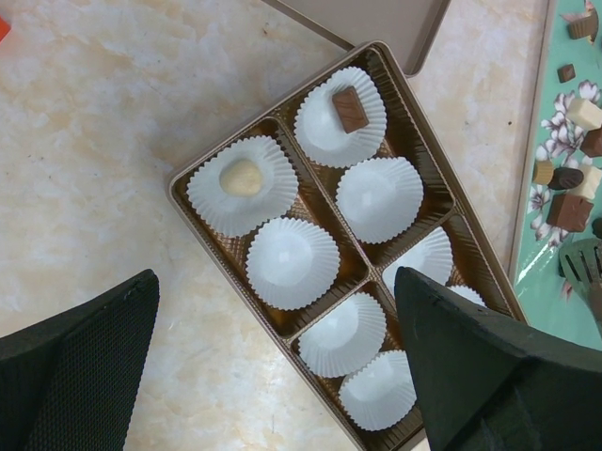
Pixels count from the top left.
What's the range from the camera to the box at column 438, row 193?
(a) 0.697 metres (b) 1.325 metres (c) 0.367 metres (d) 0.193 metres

c

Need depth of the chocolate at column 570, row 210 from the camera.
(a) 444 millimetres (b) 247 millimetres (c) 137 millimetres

a

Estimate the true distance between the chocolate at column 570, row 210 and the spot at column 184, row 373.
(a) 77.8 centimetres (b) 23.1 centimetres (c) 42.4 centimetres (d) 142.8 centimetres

c

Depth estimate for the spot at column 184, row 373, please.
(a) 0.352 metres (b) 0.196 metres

a

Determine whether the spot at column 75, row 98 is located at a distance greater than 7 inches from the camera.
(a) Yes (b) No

a

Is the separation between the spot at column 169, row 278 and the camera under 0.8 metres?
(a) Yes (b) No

a

